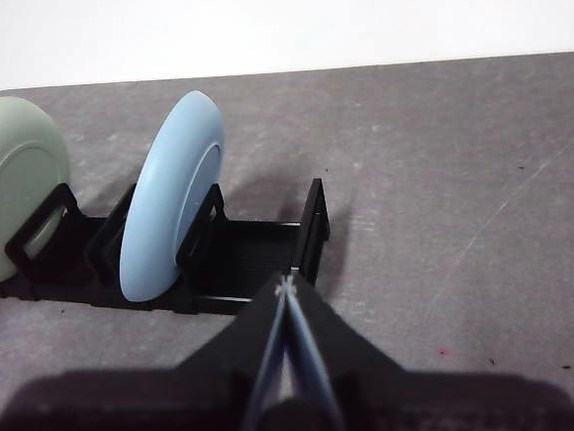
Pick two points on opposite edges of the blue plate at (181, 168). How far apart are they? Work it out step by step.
True size ≈ 18.3 cm
Edge pixels: (129, 299), (210, 99)
Apparent size = sqrt((210 - 129)^2 + (299 - 99)^2) = 216 px
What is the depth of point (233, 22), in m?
0.778
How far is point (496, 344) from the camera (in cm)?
36.4
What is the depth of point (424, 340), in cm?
37.8
